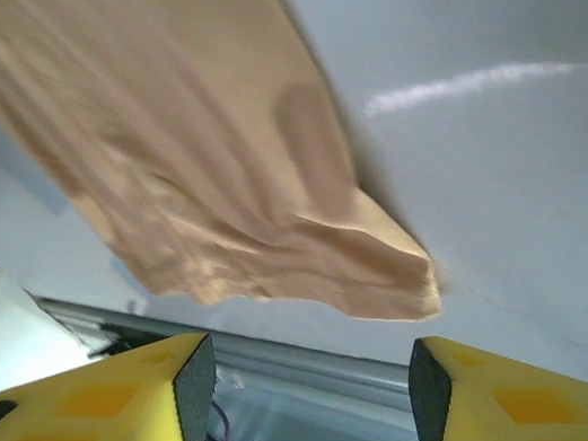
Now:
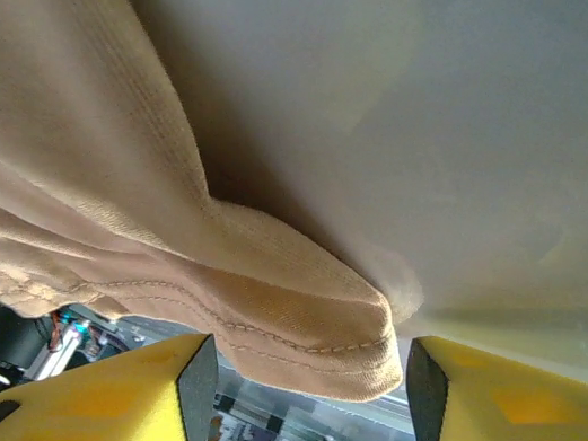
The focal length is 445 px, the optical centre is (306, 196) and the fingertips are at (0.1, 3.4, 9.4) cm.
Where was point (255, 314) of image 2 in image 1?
[359, 270]
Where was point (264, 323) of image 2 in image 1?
[364, 274]
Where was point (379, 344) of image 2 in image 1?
[426, 283]
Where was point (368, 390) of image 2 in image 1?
[420, 313]
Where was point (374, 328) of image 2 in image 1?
[422, 273]
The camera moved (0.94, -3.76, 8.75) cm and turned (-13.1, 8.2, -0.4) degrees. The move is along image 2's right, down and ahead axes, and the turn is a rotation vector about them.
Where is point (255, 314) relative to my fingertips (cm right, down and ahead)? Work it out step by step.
Match in image 1: (359, 270)
Lens distortion: small
With the camera's turn undone = (359, 270) rotated by (13.1, -8.2, 0.4) degrees = (294, 167)
Parallax in y = 167 - 314 = -147 px
Pixels from centre = 167 - 196 = -29 px
Depth = (focal length × move down - pixels from centre × move ahead) / parallax = (445 × (-3.76) - (-29) × 8.75) / (-147) = (-1673.2 - (-253.75)) / (-147) = -1419.45 / (-147) = 9.7 cm
Right of the camera = (x - centre x) × depth / focal length = (255 - 306) × 9.7 / 445 = -1.1 cm
Down from the camera = (y - centre y) × depth / focal length = (314 - 196) × 9.7 / 445 = 2.6 cm
Offset = (right, down, depth) - fingertips = (-1.1, 2.6, 9.7) - (0.1, 3.4, 9.4) = (-1.2, -0.8, 0.3) cm
Between the fingers? maybe
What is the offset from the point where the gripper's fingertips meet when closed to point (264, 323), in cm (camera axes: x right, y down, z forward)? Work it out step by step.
Match in image 1: (364, 274)
Lens distortion: small
With the camera's turn undone = (364, 274) rotated by (13.1, -8.2, 0.4) degrees = (299, 171)
Parallax in y = 171 - 323 = -152 px
Pixels from centre = 171 - 196 = -25 px
Depth = (focal length × move down - pixels from centre × move ahead) / parallax = (445 × (-3.76) - (-25) × 8.75) / (-152) = (-1673.2 - (-218.75)) / (-152) = -1454.45 / (-152) = 9.6 cm
Right of the camera = (x - centre x) × depth / focal length = (264 - 306) × 9.6 / 445 = -0.9 cm
Down from the camera = (y - centre y) × depth / focal length = (323 - 196) × 9.6 / 445 = 2.7 cm
Offset = (right, down, depth) - fingertips = (-0.9, 2.7, 9.6) - (0.1, 3.4, 9.4) = (-1.0, -0.7, 0.2) cm
Between the fingers? yes
